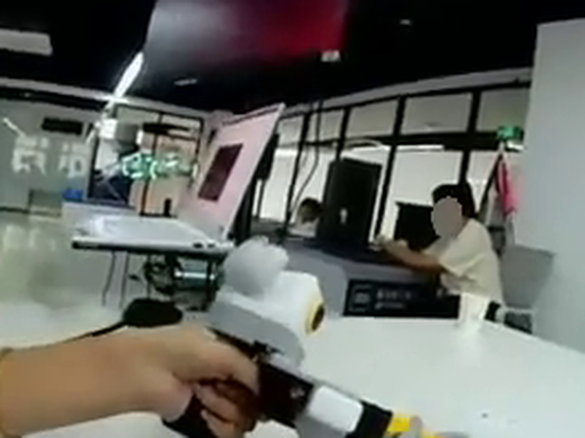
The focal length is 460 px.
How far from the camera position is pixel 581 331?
2206mm

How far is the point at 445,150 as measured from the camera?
14.030 ft

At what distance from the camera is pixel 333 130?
5.865 m

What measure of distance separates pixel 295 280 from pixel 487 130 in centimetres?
400.7

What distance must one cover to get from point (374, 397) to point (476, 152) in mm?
3814

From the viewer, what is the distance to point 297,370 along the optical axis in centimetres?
27.4

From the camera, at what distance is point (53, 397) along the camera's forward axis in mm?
242

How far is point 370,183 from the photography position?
3008 mm

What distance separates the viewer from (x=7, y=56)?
16.954 feet

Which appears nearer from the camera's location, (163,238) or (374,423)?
(374,423)

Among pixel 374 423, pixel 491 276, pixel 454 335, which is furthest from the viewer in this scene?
pixel 491 276

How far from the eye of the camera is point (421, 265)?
8.059ft

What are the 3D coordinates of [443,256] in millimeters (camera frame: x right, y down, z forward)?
(795, 192, 2368)

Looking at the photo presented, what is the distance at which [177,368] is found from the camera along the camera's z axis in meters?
0.284

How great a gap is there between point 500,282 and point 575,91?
4.339ft

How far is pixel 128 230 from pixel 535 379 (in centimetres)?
75.0

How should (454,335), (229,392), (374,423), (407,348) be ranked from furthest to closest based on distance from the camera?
(454,335), (407,348), (229,392), (374,423)

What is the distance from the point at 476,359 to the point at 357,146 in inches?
190.30

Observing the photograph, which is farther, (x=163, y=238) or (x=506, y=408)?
(x=163, y=238)

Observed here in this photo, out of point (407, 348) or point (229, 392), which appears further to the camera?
point (407, 348)

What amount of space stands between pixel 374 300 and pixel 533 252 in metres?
0.949

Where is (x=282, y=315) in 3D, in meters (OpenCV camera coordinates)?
(-0.007, 0.063, 0.299)

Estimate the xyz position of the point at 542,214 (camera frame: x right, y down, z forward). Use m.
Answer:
(1.508, -0.058, 2.547)
